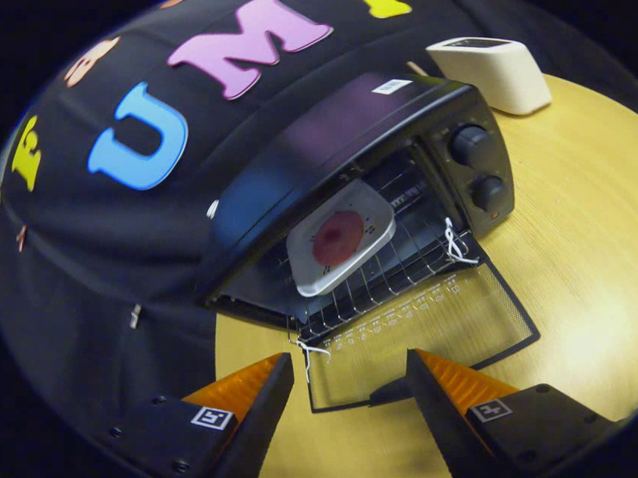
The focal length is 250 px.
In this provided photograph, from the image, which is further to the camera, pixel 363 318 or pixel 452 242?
pixel 363 318

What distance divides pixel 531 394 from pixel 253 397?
0.121 m

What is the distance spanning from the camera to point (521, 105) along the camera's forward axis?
0.780 ft

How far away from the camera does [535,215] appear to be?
8.23 inches

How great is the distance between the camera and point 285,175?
0.674 ft

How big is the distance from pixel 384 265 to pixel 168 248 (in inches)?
30.87

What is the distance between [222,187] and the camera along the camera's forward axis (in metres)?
0.698

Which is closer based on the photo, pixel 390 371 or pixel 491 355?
pixel 491 355

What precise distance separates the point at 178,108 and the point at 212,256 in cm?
57.5

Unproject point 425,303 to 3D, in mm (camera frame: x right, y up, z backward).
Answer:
(121, -85, -256)

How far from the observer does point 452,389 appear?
8.0cm

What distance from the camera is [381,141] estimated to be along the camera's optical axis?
0.461 feet

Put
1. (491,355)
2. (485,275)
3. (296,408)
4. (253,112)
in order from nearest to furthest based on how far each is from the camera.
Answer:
(491,355)
(485,275)
(296,408)
(253,112)

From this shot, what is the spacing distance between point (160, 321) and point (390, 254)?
0.935m

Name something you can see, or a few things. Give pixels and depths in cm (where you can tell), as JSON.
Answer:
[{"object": "cream-coloured toaster", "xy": [492, 70]}, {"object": "white square plate", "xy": [342, 235]}, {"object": "wire rack", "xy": [387, 272]}, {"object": "black toaster oven", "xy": [342, 135], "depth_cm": 17.4}]

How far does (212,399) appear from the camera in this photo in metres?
0.082

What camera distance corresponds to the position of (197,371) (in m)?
0.738

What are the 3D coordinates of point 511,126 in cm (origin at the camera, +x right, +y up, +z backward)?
(31.1, 23.0, -28.2)
